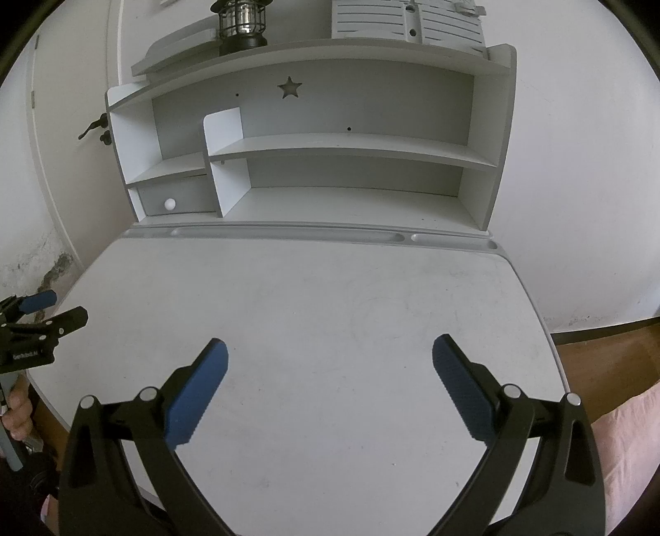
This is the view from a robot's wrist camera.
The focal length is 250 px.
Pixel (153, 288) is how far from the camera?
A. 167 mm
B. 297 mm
B
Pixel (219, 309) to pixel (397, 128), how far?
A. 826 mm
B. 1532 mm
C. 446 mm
C
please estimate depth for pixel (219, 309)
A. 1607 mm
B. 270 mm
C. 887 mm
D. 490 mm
B
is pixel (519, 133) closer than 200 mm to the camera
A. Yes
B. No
B
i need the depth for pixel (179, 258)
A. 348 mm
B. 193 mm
A
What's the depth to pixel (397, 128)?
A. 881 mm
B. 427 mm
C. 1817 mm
B
